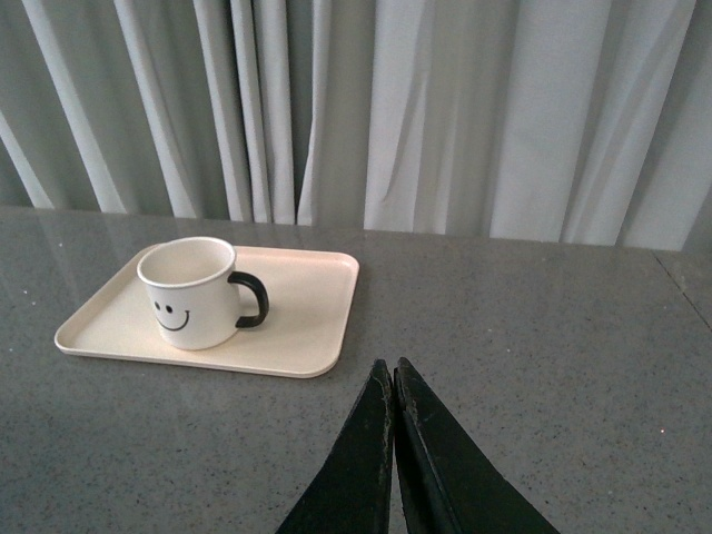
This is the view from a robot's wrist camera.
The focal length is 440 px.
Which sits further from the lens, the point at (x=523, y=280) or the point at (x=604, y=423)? point at (x=523, y=280)
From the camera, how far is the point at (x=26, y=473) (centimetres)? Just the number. 33.7
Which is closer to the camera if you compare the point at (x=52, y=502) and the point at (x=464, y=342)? point at (x=52, y=502)
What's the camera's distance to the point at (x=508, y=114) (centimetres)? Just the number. 55.6
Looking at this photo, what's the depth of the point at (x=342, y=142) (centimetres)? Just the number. 62.4
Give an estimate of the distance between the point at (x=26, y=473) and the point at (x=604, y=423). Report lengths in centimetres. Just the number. 46.8
